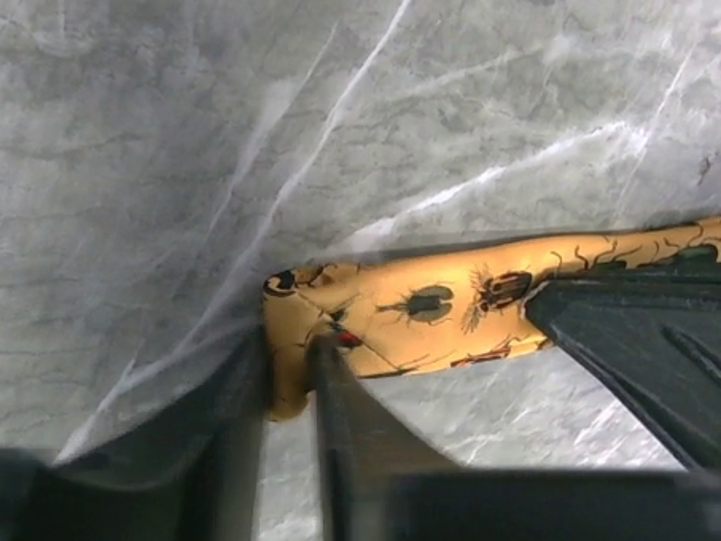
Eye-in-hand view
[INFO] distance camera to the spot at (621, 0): 15.4 centimeters
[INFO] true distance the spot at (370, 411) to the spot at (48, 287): 6.9 centimeters
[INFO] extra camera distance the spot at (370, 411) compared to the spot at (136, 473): 3.1 centimeters
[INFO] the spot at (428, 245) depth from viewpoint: 16.4 centimeters
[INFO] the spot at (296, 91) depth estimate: 12.6 centimeters
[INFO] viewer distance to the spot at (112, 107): 11.0 centimeters
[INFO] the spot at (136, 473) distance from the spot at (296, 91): 8.2 centimeters
